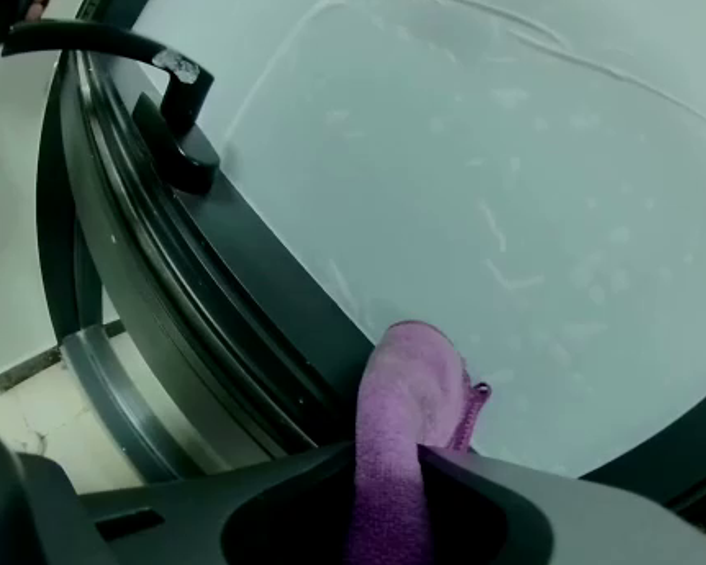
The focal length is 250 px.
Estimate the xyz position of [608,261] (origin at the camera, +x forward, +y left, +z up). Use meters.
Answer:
(0.088, -0.129, 0.017)

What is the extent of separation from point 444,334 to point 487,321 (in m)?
0.027

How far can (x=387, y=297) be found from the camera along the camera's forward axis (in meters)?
0.149

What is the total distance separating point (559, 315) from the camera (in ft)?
0.347

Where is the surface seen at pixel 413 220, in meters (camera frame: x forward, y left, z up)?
(0.134, -0.032, 0.035)

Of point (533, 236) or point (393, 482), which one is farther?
point (533, 236)

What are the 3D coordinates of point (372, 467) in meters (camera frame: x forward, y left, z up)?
(0.078, -0.005, -0.069)

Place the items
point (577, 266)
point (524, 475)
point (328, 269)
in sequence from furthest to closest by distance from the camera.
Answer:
1. point (328, 269)
2. point (577, 266)
3. point (524, 475)

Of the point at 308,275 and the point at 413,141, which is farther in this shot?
the point at 308,275

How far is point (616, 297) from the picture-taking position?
0.288 ft

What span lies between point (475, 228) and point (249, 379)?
0.146 m

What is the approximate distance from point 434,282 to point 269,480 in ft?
0.395

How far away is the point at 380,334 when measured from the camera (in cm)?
15.5

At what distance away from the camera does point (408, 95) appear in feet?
0.395

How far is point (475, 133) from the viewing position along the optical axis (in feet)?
0.361

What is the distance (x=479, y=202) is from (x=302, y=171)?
10.8cm

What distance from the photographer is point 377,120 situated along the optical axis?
13.1cm

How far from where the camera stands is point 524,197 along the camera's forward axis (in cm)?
10.5

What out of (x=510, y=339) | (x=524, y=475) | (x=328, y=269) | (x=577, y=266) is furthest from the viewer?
(x=328, y=269)

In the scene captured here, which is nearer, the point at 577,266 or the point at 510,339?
the point at 577,266

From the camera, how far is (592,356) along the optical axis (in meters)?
0.098

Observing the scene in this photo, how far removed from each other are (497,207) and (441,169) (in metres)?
0.035

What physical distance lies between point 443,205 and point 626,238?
0.101 meters
